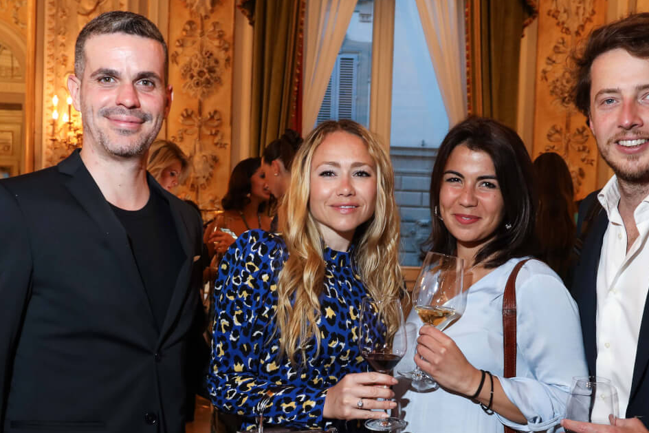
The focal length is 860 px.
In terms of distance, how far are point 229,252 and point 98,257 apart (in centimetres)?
41

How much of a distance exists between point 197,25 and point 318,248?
250 inches

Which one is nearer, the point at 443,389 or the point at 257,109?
the point at 443,389

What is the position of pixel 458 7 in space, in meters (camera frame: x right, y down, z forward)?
(1.24, -1.92, 8.15)

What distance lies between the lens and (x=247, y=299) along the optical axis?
6.39 ft

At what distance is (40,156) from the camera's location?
796 cm

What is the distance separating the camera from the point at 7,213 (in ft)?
5.33

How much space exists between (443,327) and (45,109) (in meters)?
6.95

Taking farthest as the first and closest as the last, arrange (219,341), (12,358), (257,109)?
1. (257,109)
2. (219,341)
3. (12,358)

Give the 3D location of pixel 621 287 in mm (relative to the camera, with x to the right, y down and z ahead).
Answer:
(611, 147, 1751)

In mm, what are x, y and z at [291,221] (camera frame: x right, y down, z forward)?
(-78, 14, 2067)

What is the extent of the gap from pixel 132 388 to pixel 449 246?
875 mm

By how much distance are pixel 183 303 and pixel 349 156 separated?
0.55m

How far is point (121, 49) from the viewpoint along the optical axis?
1759 mm

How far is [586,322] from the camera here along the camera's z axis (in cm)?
189

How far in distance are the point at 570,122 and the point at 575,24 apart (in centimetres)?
88

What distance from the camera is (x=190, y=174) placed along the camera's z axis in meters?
7.92

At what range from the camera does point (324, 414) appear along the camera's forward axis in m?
1.81

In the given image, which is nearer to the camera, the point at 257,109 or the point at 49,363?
the point at 49,363

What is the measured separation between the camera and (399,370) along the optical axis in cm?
184

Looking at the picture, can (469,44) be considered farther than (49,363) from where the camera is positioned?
Yes

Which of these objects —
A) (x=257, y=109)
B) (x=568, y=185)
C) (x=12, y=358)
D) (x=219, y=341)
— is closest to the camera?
(x=12, y=358)

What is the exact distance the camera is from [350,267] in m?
2.10
